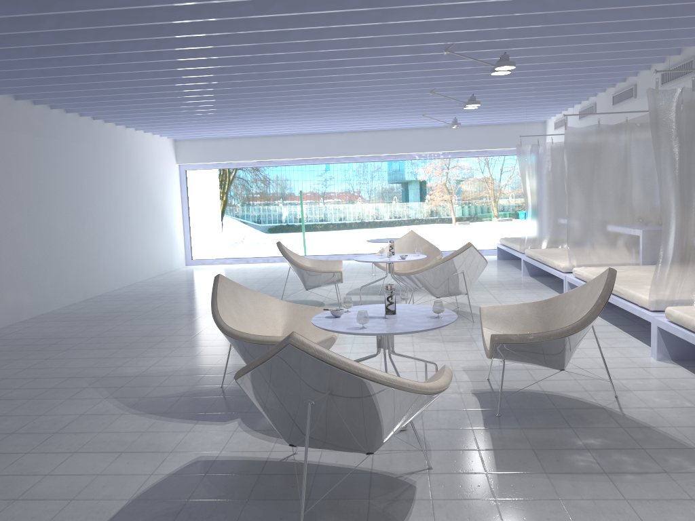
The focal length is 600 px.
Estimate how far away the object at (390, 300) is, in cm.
338.1
